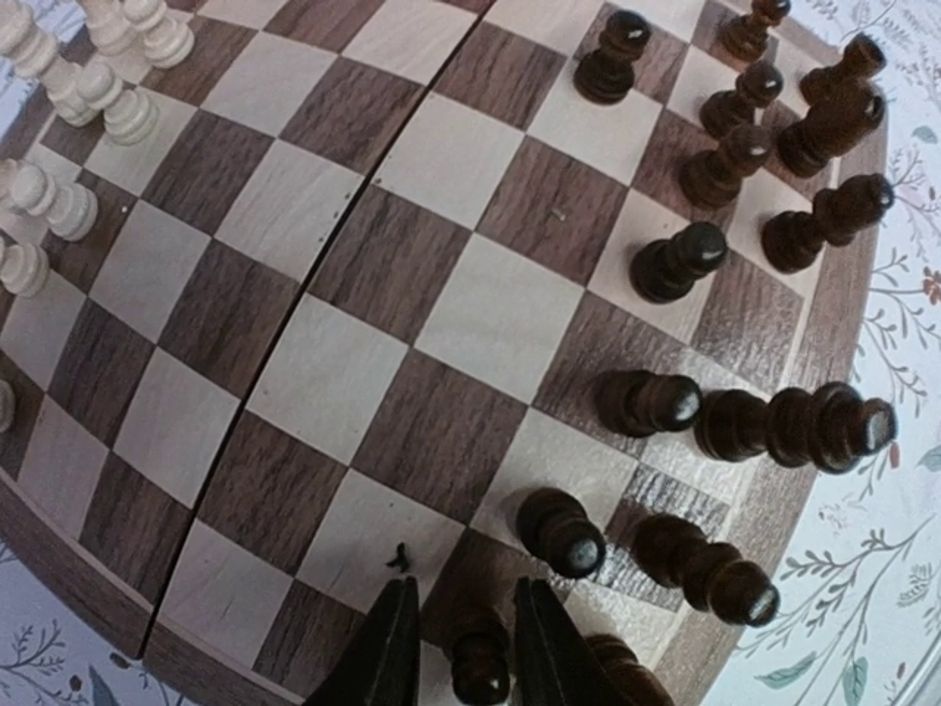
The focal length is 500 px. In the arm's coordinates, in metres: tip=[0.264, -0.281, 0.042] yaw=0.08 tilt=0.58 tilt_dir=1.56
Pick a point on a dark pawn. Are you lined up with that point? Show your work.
Dark pawn: at (556, 533)
Spot straight below the gripper: (465, 580)
Error right in the picture ≈ 0.015 m
Error up in the picture ≈ 0.017 m
Picture right, in the arm's axes = (cos(yaw), sin(yaw)) = (cos(0.08), sin(0.08)) = (0.997, 0.080)
Picture up, in the arm's axes = (-sin(yaw), cos(yaw)) = (-0.080, 0.997)
Move = error right × picture right + error up × picture up = 0.015 × (0.997, 0.080) + 0.017 × (-0.080, 0.997) = (0.014, 0.018) m
New position = tip + move = (0.264, -0.281) + (0.014, 0.018) = (0.278, -0.263) m
Length of the move = √(0.014² + 0.018²) = 0.023 m
Lined up (within 0.02 m)? 0.023 ≥ 0.02, so no
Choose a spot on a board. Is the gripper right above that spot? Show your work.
Board: at (338, 316)
Spot straight below the gripper: (465, 580)
Error right in the picture ≈ -0.029 m
Error up in the picture ≈ 0.061 m
Picture right, in the arm's axes = (cos(yaw), sin(yaw)) = (cos(0.08), sin(0.08)) = (0.997, 0.080)
Picture up, in the arm's axes = (-sin(yaw), cos(yaw)) = (-0.080, 0.997)
Move = error right × picture right + error up × picture up = -0.029 × (0.997, 0.080) + 0.061 × (-0.080, 0.997) = (-0.034, 0.058) m
New position = tip + move = (0.264, -0.281) + (-0.034, 0.058) = (0.230, -0.223) m
Length of the move = √((-0.034)² + 0.058²) = 0.067 m
Lined up (within 0.02 m)? 0.067 ≥ 0.02, so no
